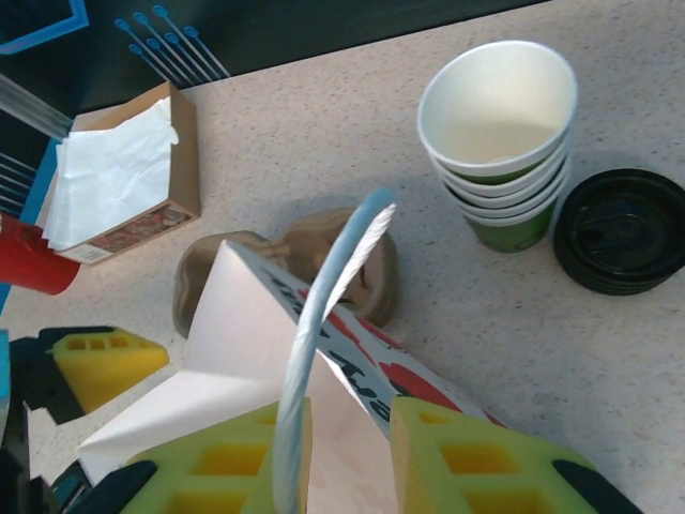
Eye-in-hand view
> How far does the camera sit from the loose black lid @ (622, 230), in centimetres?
approximately 31.5 centimetres
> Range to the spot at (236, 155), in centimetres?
approximately 57.9 centimetres
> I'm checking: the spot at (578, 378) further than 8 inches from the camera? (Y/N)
Y
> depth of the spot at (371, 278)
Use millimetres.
approximately 335 millimetres
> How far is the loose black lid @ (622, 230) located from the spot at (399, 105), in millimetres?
approximately 280 millimetres
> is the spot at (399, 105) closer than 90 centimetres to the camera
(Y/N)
Y
